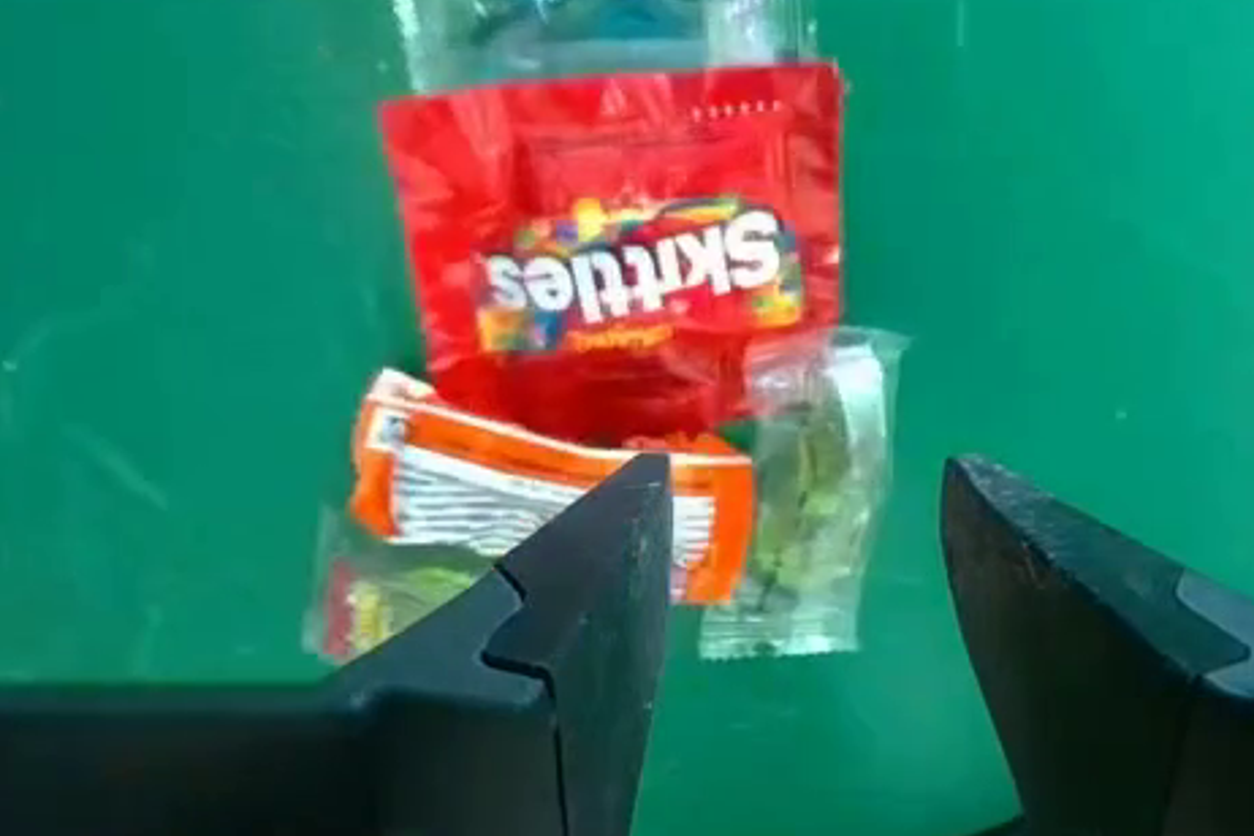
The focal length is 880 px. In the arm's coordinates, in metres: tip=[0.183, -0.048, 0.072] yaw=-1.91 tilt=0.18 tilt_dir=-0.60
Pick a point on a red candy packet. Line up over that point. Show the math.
Red candy packet: at (622, 199)
Spot straight below the gripper: (784, 382)
Offset right in the picture ≈ -0.031 m
Offset up in the picture ≈ 0.036 m
Picture right, in the arm's axes = (cos(yaw), sin(yaw)) = (cos(-1.91), sin(-1.91)) = (-0.333, -0.943)
Picture up, in the arm's axes = (-sin(yaw), cos(yaw)) = (0.943, -0.333)
Move = offset right * picture right + offset up * picture up = -0.031 * (-0.333, -0.943) + 0.036 * (0.943, -0.333) = (0.044, 0.017) m
New position = tip + move = (0.183, -0.048) + (0.044, 0.017) = (0.227, -0.031) m
Length of the move = sqrt(0.044^2 + 0.017^2) = 0.047 m
Lined up to begin with (within 0.02 m)? 0.047 >= 0.02, so no
